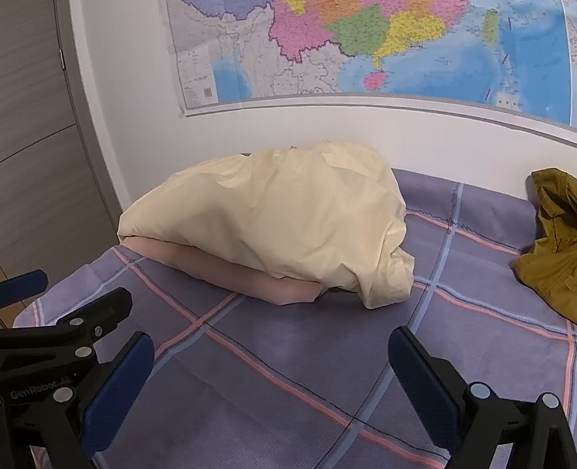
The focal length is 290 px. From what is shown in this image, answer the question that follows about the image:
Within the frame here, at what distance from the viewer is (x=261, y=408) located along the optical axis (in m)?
0.182

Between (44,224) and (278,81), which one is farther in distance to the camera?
(44,224)

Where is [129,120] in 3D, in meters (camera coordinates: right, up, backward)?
(-0.574, 0.429, -0.907)

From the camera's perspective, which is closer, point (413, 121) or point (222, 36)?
point (413, 121)

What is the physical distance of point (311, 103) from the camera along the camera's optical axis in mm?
450

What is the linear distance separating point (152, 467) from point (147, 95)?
0.912 m

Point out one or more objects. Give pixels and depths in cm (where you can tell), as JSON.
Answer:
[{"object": "large coloured map", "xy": [388, 22], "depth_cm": 29.7}, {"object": "full wooden door", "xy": [8, 132]}]

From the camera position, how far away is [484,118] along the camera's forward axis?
0.288 m

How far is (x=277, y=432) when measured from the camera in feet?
0.541

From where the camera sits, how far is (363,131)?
1.368 ft

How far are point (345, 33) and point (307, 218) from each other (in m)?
0.293

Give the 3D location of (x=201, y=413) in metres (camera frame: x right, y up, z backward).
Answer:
(-0.063, -0.131, -0.179)

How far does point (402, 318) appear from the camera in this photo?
0.236 m

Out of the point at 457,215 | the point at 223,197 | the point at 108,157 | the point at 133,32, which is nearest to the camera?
the point at 223,197

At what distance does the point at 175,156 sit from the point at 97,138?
2.055ft

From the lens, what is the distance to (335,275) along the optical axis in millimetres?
229

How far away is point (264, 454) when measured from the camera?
0.150 m

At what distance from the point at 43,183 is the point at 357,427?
1.354m
